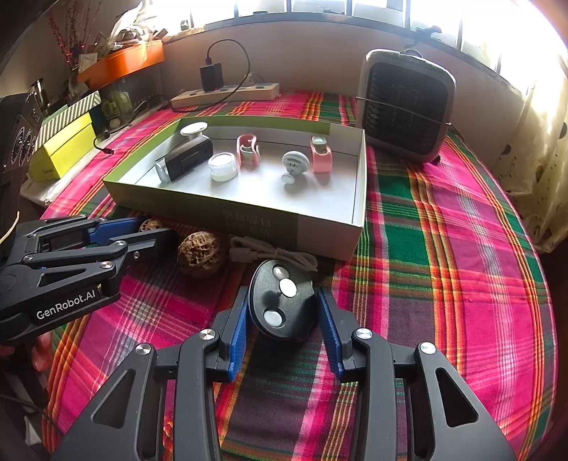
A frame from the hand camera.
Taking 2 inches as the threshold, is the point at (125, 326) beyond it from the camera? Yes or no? Yes.
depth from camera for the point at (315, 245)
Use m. Around 0.137 meters.
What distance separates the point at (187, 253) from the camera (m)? 0.122 meters.
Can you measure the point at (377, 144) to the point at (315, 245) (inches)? My estimate is 7.2 inches.
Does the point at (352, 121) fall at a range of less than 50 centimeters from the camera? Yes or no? Yes.
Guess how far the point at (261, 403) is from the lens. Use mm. It's roughly 89 millimeters from the lens.
